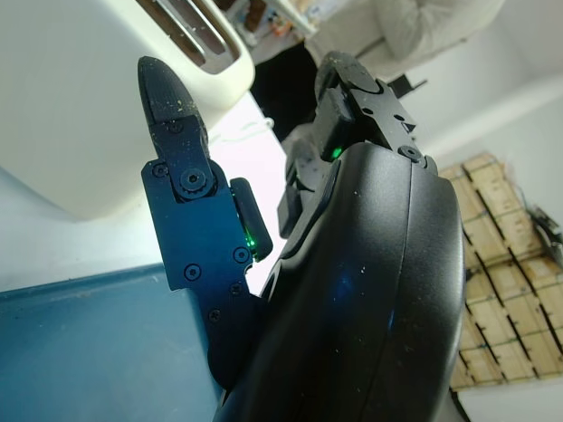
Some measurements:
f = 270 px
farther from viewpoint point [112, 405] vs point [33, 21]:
Point [112, 405].
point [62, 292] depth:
17.7 centimeters.
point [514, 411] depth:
252.3 centimeters.
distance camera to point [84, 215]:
20.2 centimeters.
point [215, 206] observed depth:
7.4 centimeters.
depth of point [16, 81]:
13.2 centimeters.
